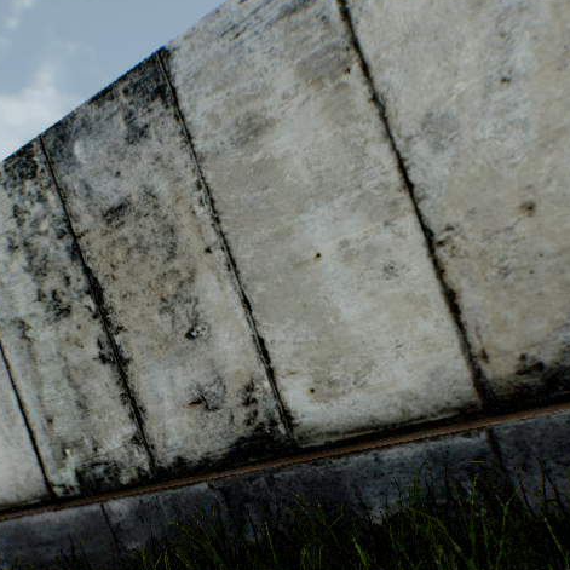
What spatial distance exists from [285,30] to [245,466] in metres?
2.90

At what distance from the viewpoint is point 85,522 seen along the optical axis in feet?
10.4

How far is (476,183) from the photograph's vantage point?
2.20m

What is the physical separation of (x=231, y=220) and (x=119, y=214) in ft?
3.12

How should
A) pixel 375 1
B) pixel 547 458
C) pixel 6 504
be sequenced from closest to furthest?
1. pixel 547 458
2. pixel 375 1
3. pixel 6 504

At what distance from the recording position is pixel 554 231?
2095 mm

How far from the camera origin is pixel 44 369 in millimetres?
3290

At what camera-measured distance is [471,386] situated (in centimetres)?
224

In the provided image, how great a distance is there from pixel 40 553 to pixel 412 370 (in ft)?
12.4

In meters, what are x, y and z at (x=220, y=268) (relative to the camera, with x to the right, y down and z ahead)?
(-0.45, -0.11, 2.71)

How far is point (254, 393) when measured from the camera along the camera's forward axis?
8.75ft

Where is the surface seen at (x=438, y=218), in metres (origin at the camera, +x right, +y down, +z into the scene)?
(0.87, -0.37, 2.27)

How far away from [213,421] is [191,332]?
26.8 inches

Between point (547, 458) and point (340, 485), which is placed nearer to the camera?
point (547, 458)

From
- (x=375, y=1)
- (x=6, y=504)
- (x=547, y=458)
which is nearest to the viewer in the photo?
(x=547, y=458)

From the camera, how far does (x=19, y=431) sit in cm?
343

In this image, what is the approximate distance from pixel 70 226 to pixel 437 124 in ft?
9.02

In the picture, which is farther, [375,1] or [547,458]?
[375,1]

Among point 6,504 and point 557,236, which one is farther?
point 6,504

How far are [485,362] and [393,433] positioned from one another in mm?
693

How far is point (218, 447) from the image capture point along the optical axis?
2779mm

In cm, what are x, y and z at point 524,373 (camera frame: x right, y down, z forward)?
(132, 50, 215)

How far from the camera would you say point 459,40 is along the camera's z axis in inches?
86.9
